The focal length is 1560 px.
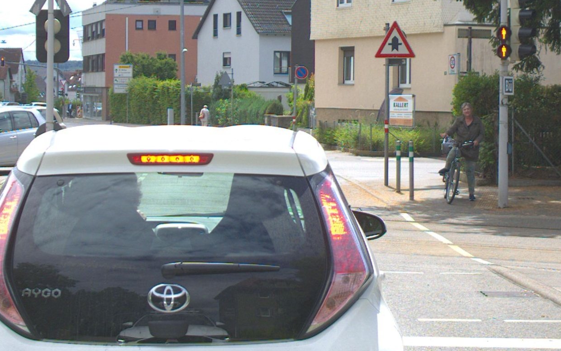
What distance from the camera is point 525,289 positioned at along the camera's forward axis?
1493 cm

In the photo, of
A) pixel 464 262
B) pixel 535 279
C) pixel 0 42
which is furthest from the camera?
pixel 0 42

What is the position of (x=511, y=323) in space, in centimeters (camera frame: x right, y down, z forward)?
(179, 113, 1217)

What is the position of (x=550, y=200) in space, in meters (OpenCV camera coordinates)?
(4.59, 0.42, 26.60)

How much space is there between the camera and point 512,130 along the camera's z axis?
1136 inches

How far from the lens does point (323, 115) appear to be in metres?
62.4

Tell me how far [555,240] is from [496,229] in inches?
67.4

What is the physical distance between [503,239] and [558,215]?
3.70m

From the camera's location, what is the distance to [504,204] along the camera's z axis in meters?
25.9

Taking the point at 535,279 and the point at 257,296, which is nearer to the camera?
the point at 257,296

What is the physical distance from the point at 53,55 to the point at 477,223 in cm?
1027

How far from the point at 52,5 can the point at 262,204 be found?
2505 centimetres

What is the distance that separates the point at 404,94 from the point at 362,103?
5310mm

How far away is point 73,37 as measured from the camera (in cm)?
2994

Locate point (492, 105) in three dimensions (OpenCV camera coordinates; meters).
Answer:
(4.02, -1.32, 29.70)

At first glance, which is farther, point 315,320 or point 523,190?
point 523,190

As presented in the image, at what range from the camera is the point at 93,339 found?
513 cm

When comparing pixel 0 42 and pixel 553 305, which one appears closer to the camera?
pixel 553 305

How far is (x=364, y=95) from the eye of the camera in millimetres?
56282

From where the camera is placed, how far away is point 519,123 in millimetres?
25110

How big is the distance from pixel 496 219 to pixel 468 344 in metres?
13.3

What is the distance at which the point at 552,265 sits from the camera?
58.5 ft

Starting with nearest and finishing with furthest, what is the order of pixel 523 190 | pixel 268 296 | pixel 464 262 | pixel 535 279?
pixel 268 296
pixel 535 279
pixel 464 262
pixel 523 190
